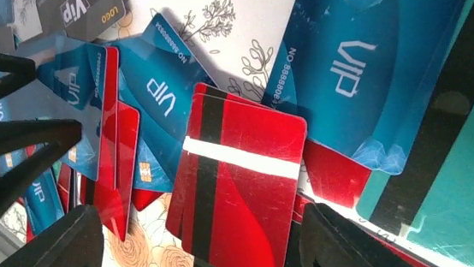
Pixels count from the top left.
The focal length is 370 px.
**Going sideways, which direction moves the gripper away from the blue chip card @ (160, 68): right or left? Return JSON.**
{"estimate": "right"}

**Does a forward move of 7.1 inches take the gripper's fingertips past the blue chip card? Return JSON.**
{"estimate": true}

